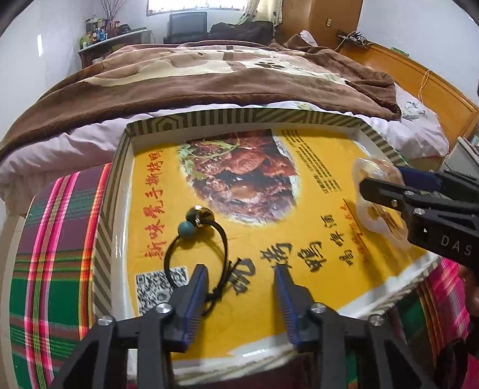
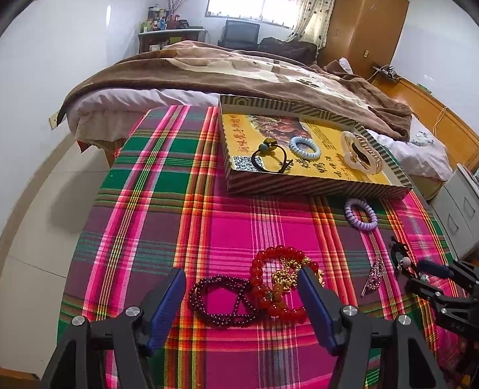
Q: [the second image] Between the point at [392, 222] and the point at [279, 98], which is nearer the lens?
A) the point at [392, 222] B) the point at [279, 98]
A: A)
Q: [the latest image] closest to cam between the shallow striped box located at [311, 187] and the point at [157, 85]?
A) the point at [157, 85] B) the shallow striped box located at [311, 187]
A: B)
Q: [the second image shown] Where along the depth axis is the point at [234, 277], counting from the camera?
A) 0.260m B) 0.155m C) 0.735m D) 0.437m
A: B)
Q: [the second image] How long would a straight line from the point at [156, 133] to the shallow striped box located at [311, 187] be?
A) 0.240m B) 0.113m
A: A)
